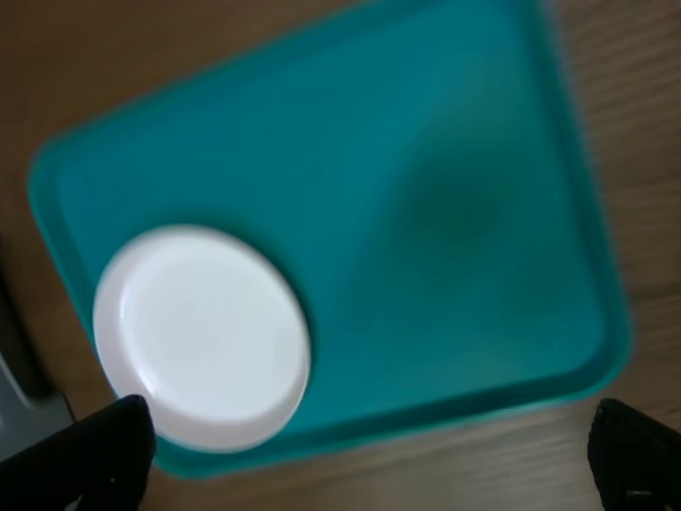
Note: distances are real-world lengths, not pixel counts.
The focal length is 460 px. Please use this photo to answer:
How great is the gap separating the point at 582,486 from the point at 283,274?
28.7 cm

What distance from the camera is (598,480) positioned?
0.293 feet

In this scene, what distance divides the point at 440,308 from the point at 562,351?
0.094 meters

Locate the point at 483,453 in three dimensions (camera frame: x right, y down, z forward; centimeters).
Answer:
(11.4, 15.8, 36.1)

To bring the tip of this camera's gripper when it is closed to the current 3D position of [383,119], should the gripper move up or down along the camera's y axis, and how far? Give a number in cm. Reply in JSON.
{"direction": "up", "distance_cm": 13.0}

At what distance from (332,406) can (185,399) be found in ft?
0.422

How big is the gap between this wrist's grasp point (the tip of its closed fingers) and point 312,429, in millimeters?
317

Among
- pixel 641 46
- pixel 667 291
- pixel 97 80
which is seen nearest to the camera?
pixel 641 46

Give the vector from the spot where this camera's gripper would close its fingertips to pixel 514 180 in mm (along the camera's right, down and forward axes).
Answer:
(115, -86, 216)

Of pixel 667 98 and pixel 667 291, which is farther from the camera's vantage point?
pixel 667 291

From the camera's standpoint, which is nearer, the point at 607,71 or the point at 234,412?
the point at 607,71

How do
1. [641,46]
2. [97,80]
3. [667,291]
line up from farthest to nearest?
[97,80] → [667,291] → [641,46]

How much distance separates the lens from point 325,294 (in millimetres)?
361

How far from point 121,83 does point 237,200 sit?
0.129m

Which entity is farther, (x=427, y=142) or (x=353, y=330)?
(x=353, y=330)

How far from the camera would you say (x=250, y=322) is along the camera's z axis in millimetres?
372

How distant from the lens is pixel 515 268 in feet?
1.059

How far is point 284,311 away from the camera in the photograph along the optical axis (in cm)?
36.2

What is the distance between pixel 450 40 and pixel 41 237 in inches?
14.67

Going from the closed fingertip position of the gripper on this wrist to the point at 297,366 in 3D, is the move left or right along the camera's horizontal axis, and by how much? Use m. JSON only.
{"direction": "left", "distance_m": 0.040}

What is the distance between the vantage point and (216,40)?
342 mm

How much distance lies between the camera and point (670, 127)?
0.283 m

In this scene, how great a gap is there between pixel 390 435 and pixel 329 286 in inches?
5.25

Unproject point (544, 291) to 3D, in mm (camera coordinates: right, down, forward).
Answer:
(146, 26, 321)

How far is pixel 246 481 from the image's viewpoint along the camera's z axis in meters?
0.419

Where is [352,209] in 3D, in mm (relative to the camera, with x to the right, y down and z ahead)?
(9, -34, 342)

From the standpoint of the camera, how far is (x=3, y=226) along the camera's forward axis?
42.0 centimetres
